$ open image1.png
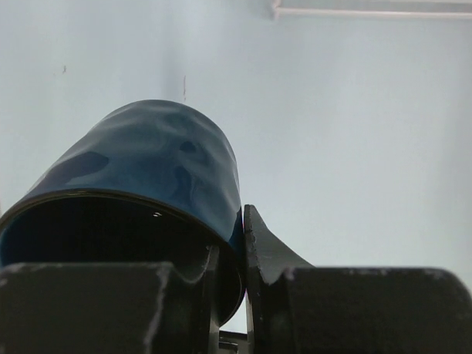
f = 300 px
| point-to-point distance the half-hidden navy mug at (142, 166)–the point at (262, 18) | 26 centimeters |
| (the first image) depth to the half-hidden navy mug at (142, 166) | 10 centimeters |
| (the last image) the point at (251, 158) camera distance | 34 centimeters |
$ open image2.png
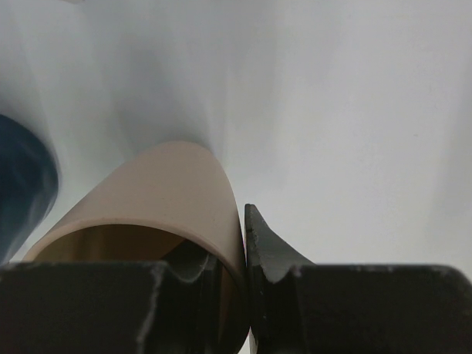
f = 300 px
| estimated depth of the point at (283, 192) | 21 centimeters |
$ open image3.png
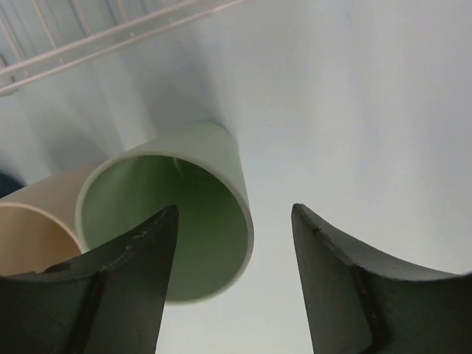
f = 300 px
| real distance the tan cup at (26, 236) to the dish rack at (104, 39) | 16 centimeters |
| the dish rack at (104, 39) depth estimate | 23 centimeters |
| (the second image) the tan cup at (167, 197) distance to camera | 9 centimeters |
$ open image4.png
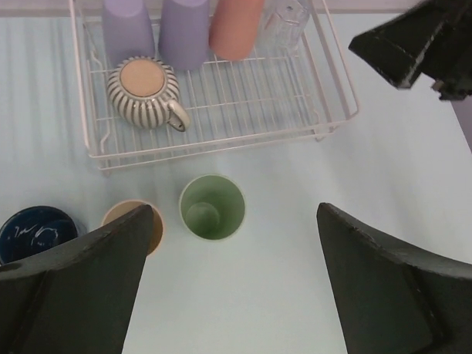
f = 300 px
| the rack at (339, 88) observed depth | 63 centimeters |
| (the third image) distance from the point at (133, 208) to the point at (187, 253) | 4 centimeters |
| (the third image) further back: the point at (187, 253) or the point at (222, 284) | the point at (187, 253) |
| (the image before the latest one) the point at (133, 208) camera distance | 19 centimeters |
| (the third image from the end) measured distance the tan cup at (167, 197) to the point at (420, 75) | 17 centimeters |
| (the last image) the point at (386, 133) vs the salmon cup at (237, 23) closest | the salmon cup at (237, 23) |
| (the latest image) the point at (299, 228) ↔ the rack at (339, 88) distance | 31 centimeters |
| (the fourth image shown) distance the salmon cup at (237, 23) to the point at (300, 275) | 42 centimeters |
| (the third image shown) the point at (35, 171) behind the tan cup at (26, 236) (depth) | 5 centimeters |
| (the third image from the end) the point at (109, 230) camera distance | 14 centimeters |
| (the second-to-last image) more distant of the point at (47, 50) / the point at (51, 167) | the point at (51, 167) |
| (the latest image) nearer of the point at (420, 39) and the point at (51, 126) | the point at (420, 39) |
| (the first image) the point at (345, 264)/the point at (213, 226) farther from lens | the point at (345, 264) |
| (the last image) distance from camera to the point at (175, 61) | 50 centimeters |
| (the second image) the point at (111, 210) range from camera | 8 centimeters |
